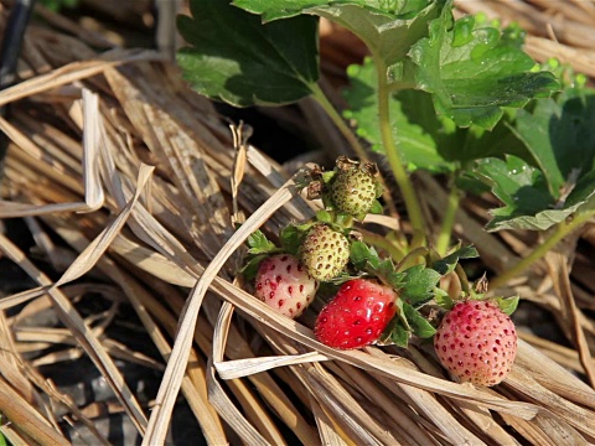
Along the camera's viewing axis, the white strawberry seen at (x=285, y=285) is 15.8 in out.
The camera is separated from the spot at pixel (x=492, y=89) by 16.3 in.
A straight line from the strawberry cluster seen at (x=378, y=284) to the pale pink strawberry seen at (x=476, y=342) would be 1.3 in long.
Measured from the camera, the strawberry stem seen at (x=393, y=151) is 17.4 in away.
